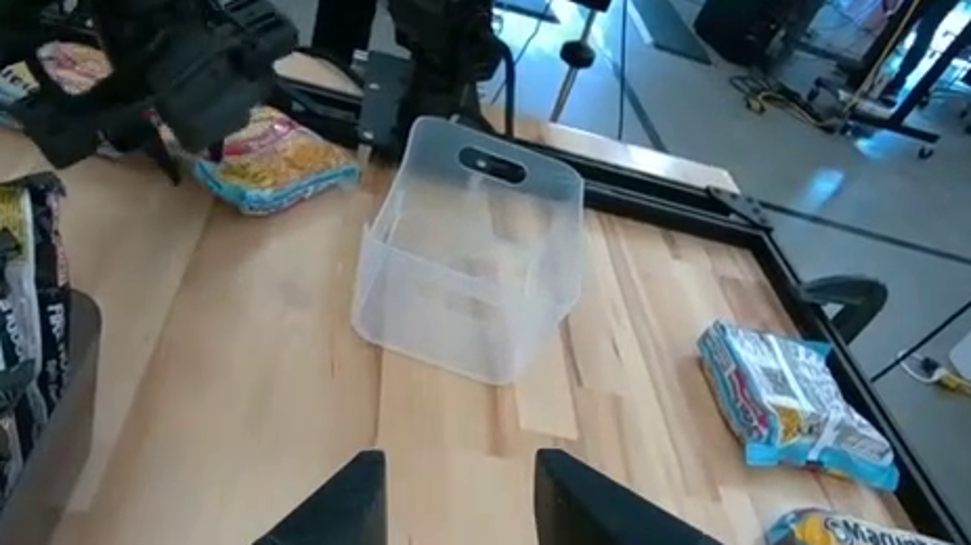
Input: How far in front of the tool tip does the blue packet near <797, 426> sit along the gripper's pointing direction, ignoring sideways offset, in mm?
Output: 320 millimetres forward.
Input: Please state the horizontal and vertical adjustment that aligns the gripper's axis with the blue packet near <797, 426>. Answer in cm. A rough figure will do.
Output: The gripper should go 26 centimetres to the right and 15 centimetres down.
